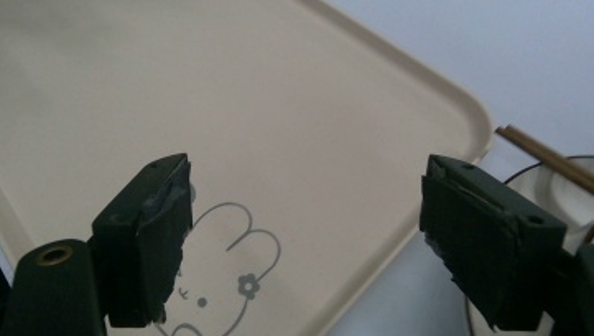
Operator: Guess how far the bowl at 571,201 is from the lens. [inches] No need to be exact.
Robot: 8
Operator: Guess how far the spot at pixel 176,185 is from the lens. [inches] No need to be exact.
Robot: 3
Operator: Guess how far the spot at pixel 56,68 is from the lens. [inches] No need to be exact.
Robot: 10
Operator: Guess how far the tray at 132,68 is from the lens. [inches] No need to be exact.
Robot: 10
